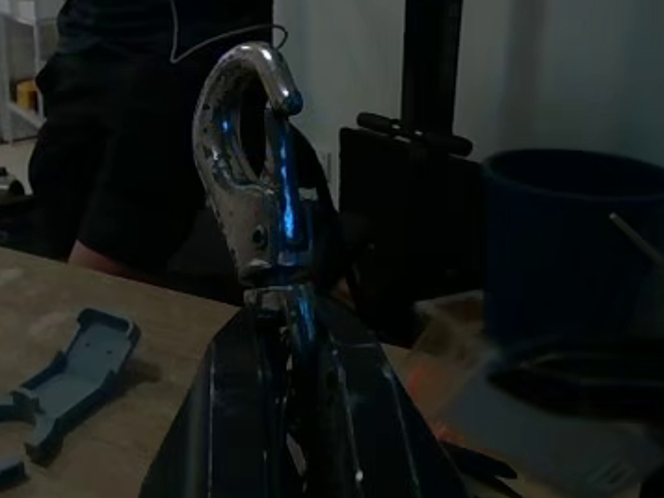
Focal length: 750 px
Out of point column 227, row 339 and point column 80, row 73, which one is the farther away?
Point column 80, row 73.
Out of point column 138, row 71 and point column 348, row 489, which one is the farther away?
Point column 138, row 71.
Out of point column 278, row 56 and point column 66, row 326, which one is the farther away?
Point column 66, row 326.
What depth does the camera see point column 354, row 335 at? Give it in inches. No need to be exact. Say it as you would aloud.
Four inches.
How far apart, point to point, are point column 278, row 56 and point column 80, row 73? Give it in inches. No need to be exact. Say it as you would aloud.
Thirty-five inches.
